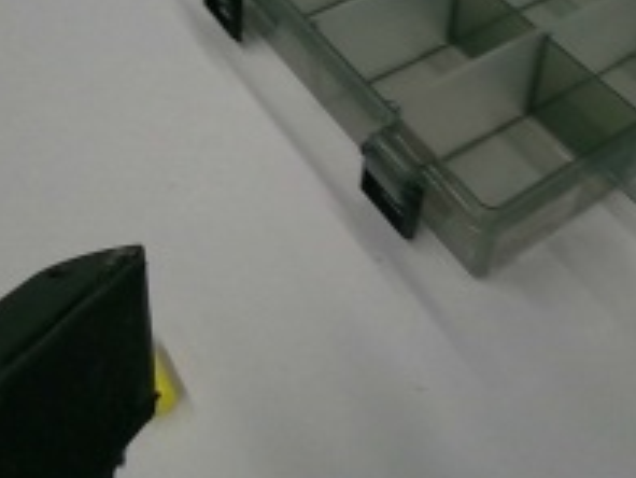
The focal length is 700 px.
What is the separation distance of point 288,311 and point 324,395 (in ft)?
0.100

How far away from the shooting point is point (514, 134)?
25.6cm

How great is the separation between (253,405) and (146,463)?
0.106 ft

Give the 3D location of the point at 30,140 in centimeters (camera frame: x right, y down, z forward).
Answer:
(-10.5, -3.7, 27.6)

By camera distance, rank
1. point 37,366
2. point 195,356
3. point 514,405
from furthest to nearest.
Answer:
point 195,356 > point 514,405 > point 37,366

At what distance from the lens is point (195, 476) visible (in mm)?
202

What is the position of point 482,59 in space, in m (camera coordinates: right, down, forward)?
(0.054, -0.058, 0.221)

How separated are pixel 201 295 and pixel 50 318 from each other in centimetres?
16.0

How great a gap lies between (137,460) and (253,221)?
8.4 cm

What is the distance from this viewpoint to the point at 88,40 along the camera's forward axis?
1.001 feet

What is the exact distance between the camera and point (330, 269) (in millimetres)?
233

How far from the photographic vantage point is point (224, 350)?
222mm

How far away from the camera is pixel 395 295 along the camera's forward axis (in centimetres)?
22.5

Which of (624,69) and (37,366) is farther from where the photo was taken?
(624,69)

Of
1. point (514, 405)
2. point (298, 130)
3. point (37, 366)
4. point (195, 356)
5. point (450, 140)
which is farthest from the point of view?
point (298, 130)

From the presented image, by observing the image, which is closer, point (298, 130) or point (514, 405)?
point (514, 405)

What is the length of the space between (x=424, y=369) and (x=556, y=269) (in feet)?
0.187

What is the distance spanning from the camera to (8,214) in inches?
10.17

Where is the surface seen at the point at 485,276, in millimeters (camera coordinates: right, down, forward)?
(55, 12, 225)

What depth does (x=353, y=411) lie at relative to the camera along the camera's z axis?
206mm

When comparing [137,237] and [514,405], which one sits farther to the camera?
[137,237]

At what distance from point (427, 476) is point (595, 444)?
0.160 ft

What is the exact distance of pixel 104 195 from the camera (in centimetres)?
25.9
